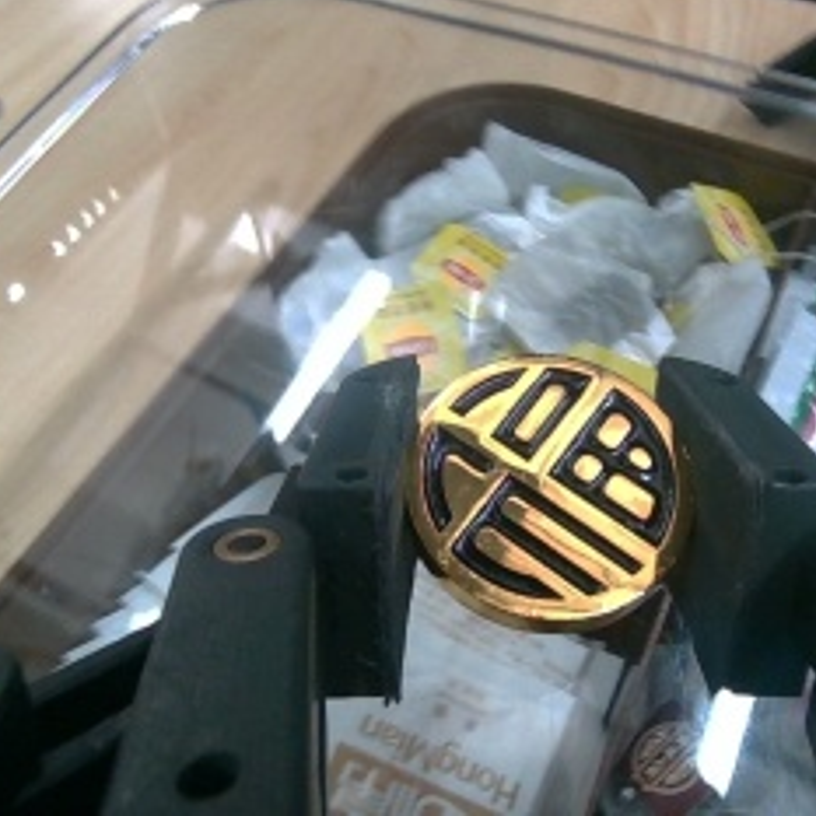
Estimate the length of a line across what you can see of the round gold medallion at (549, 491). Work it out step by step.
True size ≈ 3.5 cm
Opposite edges: (549, 358), (549, 628)
Size in the image = 628 - 358 = 270 px
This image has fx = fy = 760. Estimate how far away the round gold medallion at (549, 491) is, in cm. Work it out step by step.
Distance from the camera = focal length × true size / size in the image = 760 × 3.5 / 270 = 9.9 cm
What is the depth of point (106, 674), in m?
0.07
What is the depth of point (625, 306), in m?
0.21
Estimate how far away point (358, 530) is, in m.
0.07
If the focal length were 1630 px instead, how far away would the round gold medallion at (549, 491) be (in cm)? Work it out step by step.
Distance from the camera = focal length × true size / size in the image = 1630 × 3.5 / 270 = 21.1 cm
